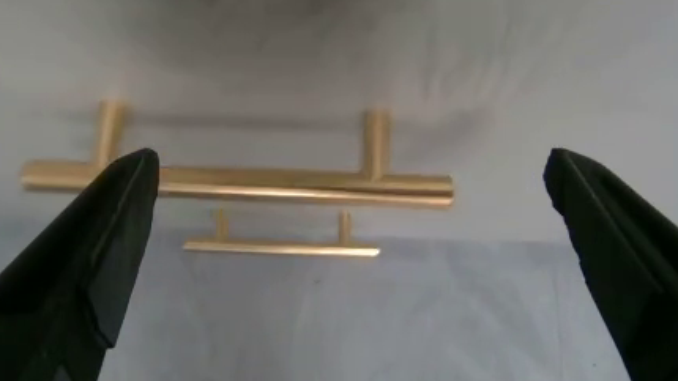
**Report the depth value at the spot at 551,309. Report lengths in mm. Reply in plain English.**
The camera sees the spot at 551,309 at a depth of 613 mm.

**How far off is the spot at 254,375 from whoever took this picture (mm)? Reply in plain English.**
Measured from the camera, the spot at 254,375 is 577 mm away.

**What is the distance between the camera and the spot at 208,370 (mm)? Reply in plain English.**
Seen from the camera, the spot at 208,370 lies at a depth of 576 mm.

